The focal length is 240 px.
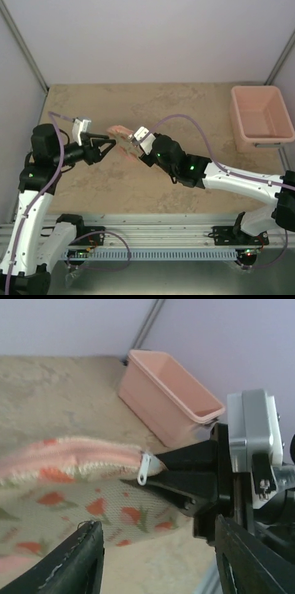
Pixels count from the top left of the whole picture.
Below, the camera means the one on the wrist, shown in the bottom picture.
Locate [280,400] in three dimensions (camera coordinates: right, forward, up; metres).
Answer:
(0.405, 0.714, 0.141)

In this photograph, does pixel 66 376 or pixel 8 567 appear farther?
pixel 66 376

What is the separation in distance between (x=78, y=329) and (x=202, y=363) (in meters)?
0.415

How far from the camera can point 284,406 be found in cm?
71.4

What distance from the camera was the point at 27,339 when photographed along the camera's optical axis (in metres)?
0.631

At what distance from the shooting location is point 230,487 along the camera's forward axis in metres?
0.181

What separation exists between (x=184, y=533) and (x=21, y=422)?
1.379 feet

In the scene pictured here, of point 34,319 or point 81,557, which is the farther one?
point 34,319

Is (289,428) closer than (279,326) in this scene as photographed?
No

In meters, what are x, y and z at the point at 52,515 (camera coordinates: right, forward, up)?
(-0.079, 0.204, -0.058)

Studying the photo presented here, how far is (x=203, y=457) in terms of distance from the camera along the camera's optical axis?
0.637 ft

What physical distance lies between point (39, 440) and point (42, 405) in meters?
0.110

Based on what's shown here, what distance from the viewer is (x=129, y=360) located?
2.187ft

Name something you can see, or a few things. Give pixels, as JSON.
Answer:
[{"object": "bag", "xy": [49, 496]}]

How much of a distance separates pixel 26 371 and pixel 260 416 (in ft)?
2.095

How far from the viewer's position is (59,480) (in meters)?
0.139

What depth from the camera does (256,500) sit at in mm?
175

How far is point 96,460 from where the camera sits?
0.145m
